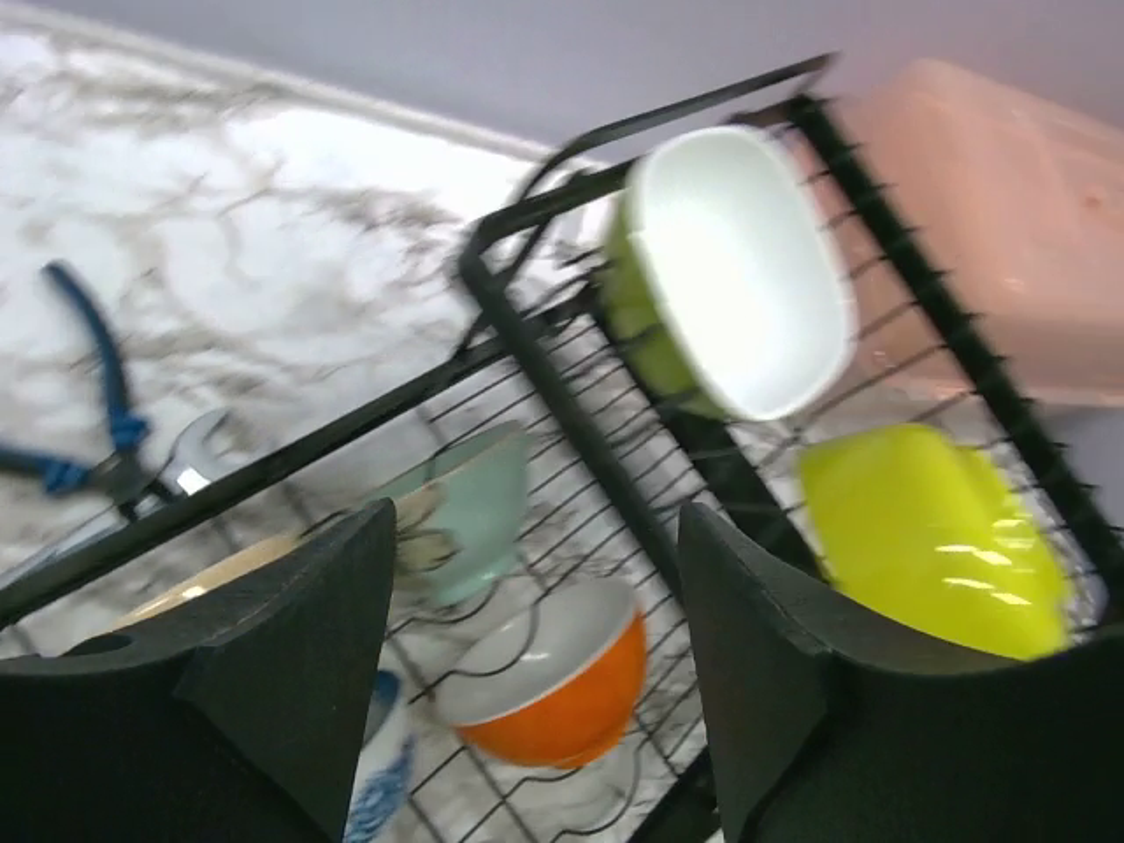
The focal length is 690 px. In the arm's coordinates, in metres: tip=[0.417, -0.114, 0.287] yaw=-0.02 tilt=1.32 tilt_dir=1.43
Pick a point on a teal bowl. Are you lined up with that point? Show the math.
Teal bowl: pixel (459, 501)
Going straight down, the gripper lands at: (333, 647)
Error right in the image ≈ 0.028 m
Error up in the image ≈ 0.052 m
Image right, in the arm's axes = (cos(yaw), sin(yaw)) = (cos(-0.02), sin(-0.02)) = (1.000, -0.020)
Image up, in the arm's axes = (-sin(yaw), cos(yaw)) = (0.020, 1.000)
Move = error right · image right + error up · image up = 0.028 · (1.000, -0.020) + 0.052 · (0.020, 1.000) = (0.029, 0.051) m
New position = tip + move = (0.417, -0.114) + (0.029, 0.051) = (0.446, -0.063) m
Length of the move = √(0.029² + 0.051²) = 0.059 m
Lined up (within 0.02 m)? 0.059 ≥ 0.02, so no
